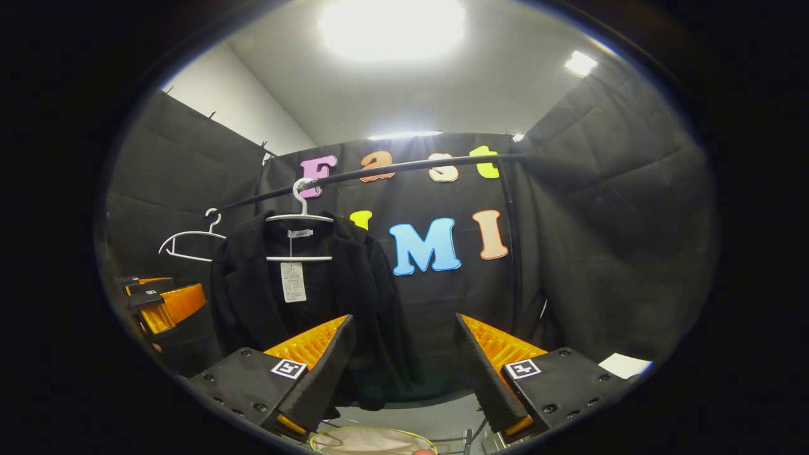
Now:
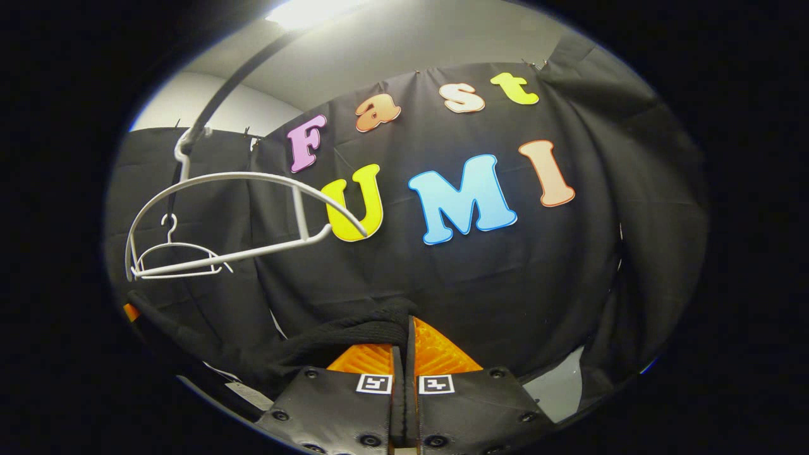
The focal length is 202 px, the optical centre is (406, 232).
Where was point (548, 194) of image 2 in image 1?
[487, 250]
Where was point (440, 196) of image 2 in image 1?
[410, 243]
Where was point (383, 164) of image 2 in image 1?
[375, 212]
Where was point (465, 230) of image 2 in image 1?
[423, 268]
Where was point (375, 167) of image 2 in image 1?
[369, 213]
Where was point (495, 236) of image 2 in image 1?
[443, 275]
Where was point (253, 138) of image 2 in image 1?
[267, 153]
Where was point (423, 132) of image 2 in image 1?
[408, 193]
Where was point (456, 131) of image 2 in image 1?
[432, 195]
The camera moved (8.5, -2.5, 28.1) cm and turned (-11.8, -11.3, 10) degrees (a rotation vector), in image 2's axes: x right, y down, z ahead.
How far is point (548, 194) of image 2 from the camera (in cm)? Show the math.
Match in image 1: (487, 250)
Lens distortion: too large to triangulate
Estimated depth ~ 56.0 cm
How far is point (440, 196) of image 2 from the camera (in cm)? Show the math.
Match in image 1: (410, 243)
Lens distortion: small
Corrected for the turn = (410, 243) rotated by (11.8, 11.3, -10) degrees = (449, 197)
Disparity in x = 449 - 440 = 9 px, too small to triangulate
Estimated depth ~ 66.9 cm
